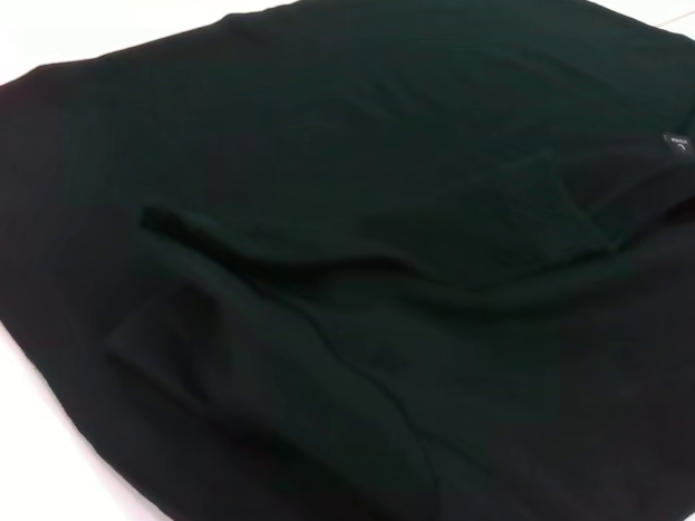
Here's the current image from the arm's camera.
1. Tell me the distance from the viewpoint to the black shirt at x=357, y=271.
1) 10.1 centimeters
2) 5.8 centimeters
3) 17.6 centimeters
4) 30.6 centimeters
4) 30.6 centimeters
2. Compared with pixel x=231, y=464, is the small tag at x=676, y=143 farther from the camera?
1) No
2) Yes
2) Yes
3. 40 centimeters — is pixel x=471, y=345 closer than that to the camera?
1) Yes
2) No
1) Yes
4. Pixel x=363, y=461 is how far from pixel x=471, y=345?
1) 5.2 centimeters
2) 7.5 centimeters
2) 7.5 centimeters
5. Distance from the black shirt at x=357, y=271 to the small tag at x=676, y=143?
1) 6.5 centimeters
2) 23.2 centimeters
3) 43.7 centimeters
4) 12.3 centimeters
2) 23.2 centimeters
